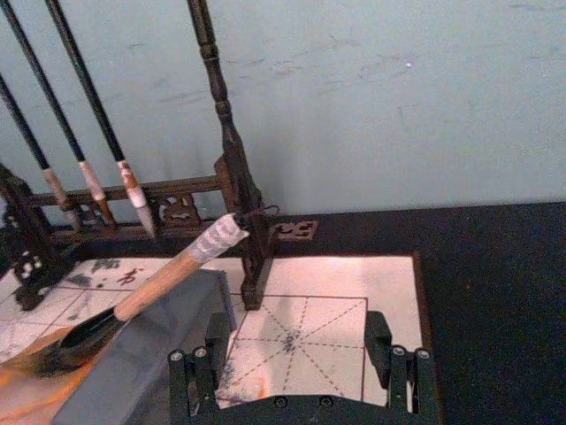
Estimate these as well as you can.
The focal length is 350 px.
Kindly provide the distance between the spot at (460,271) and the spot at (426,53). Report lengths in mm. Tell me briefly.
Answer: About 196 millimeters.
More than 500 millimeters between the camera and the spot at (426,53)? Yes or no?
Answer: No.
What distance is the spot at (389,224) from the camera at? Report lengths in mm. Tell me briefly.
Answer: 371 millimeters or so.
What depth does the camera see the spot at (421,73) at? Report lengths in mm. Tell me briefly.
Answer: About 323 millimeters.
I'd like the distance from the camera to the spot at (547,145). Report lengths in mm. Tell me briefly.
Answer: Looks like 330 millimeters.
